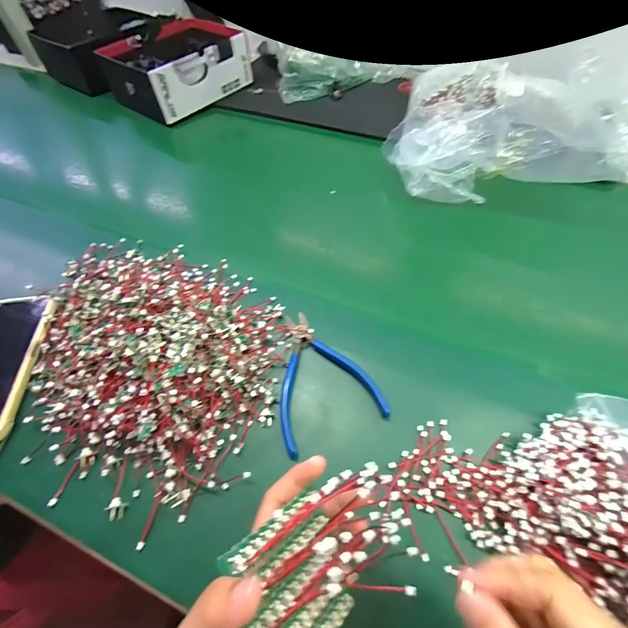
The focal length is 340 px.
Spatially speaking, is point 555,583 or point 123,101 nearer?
point 555,583

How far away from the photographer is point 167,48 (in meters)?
0.75

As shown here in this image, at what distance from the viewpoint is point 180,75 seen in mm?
642

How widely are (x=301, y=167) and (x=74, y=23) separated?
771 millimetres

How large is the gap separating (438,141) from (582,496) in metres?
0.44

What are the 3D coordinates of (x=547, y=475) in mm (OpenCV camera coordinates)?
(179, 124, 258)

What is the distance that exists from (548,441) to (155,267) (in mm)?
447

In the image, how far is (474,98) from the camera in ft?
2.07

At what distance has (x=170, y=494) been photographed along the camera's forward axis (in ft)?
0.94

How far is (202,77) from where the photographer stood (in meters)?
0.68

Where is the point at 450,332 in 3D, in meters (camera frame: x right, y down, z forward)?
(0.383, 0.052, 0.947)

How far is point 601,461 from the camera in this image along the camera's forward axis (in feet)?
0.83

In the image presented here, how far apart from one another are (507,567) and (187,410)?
0.25 metres

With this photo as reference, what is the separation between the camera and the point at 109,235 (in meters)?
1.21

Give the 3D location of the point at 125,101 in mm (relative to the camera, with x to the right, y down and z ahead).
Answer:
(-408, -460, 729)

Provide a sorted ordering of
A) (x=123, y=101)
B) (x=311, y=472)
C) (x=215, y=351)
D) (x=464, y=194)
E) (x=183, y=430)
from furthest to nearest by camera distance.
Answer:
(x=123, y=101) > (x=464, y=194) > (x=215, y=351) > (x=183, y=430) > (x=311, y=472)

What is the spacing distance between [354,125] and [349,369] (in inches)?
25.77

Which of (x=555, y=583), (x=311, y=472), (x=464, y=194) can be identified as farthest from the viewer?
(x=464, y=194)

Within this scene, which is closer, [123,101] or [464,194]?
[464,194]

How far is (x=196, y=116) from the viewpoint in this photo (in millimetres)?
700

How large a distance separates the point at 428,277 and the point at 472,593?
0.94m

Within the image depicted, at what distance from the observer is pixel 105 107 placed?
0.85 m

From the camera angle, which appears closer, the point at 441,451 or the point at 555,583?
the point at 555,583
